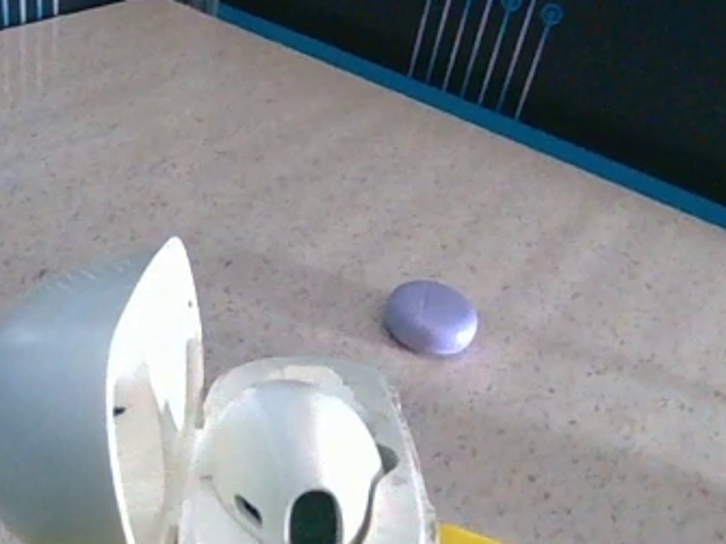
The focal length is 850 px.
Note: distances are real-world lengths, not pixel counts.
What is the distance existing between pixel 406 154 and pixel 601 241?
15.6cm

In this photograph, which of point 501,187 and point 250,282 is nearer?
point 250,282

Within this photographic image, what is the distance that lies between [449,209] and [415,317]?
0.159 metres

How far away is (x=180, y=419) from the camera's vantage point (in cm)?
7.7

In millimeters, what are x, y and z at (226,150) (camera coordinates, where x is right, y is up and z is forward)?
(-97, 86, 592)

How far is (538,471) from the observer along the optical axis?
1.306ft

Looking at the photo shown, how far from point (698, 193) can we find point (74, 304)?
2.320ft

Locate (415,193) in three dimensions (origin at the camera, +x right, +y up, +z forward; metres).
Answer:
(0.035, 0.055, 0.595)

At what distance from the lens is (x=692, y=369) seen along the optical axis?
490mm

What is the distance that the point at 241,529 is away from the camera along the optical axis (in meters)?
0.062

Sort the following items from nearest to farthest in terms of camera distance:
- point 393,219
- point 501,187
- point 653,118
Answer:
1. point 393,219
2. point 501,187
3. point 653,118

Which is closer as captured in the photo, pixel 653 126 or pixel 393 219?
pixel 393 219

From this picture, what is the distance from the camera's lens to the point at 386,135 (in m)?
0.663

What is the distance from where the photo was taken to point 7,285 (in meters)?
0.427

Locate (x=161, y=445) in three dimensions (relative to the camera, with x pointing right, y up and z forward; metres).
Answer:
(-0.017, -0.015, 0.070)

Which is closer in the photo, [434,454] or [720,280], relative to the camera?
[434,454]

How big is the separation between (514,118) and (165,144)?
0.328 meters

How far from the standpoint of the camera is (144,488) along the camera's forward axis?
0.213ft

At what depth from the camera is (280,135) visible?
627 mm

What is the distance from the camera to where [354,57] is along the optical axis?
2.681 feet

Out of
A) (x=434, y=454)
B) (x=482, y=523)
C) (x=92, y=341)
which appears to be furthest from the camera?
(x=434, y=454)

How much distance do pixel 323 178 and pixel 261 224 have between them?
0.266ft

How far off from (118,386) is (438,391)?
14.68 inches
